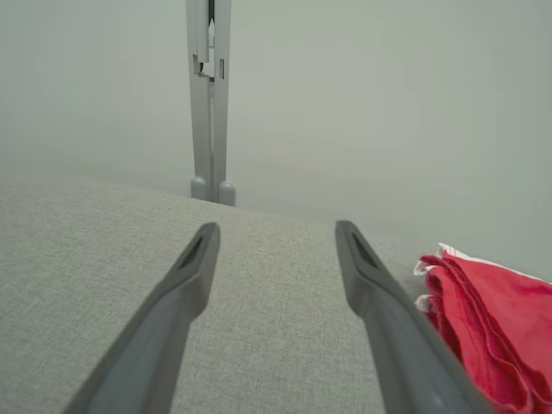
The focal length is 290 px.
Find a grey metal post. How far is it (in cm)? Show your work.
Location: (210, 103)
Edges: (190, 102), (227, 101)
Span in pixels = sqrt((227 - 190)^2 + (102 - 101)^2) = 37 px
Actual span ≈ 7.9 cm
Depth = focal length * actual span / span in pixels = 290 * 7.9 / 37 = 61.9 cm
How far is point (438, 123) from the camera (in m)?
0.526
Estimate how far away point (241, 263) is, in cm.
28.6
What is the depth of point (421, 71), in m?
0.490
